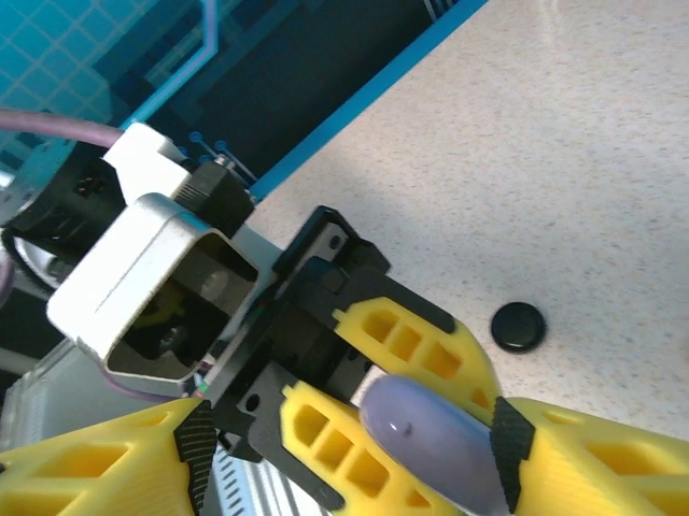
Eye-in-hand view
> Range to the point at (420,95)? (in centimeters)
Close to 65.0 cm.
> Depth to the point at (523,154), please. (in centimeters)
49.2 cm from the camera.
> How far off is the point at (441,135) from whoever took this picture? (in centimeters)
Around 58.0 cm.
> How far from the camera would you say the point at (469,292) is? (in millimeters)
That's 439 mm.
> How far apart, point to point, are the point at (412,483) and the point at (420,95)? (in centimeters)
Close to 63.0 cm.
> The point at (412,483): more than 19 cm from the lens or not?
No
